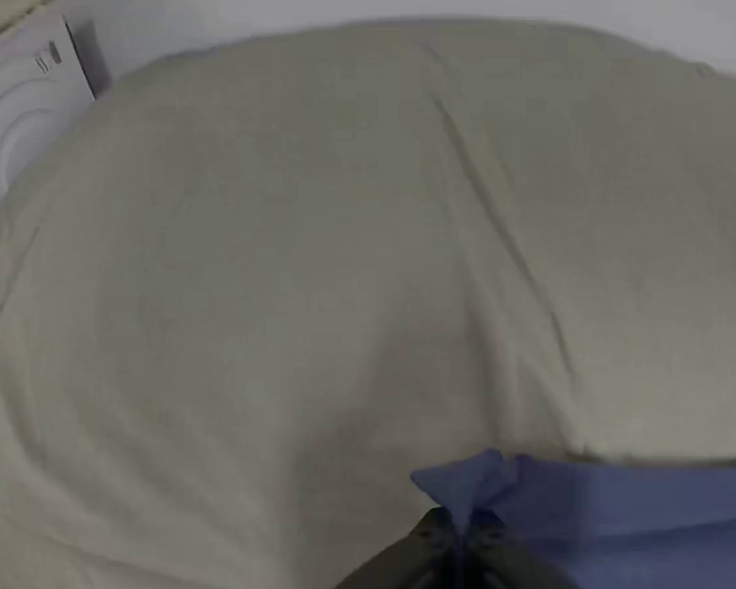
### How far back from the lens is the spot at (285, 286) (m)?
I'd estimate 0.192 m.

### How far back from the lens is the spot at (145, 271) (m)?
I'd estimate 0.230 m.

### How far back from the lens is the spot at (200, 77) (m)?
I'd estimate 0.540 m.

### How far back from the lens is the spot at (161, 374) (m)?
I'd estimate 0.177 m.

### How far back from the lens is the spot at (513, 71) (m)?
I'd estimate 0.358 m.

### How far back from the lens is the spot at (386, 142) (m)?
I'd estimate 0.266 m.

